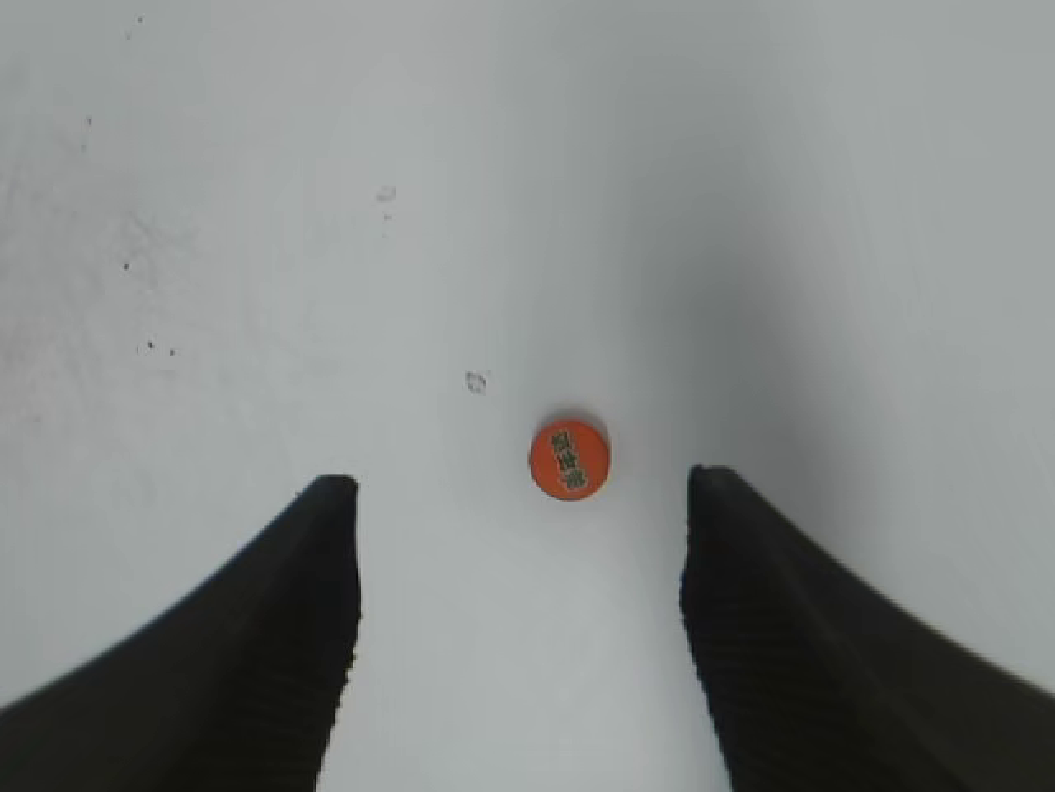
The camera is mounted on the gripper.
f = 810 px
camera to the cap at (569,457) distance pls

Maybe 27.5 cm.

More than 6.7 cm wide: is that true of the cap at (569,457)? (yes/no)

no

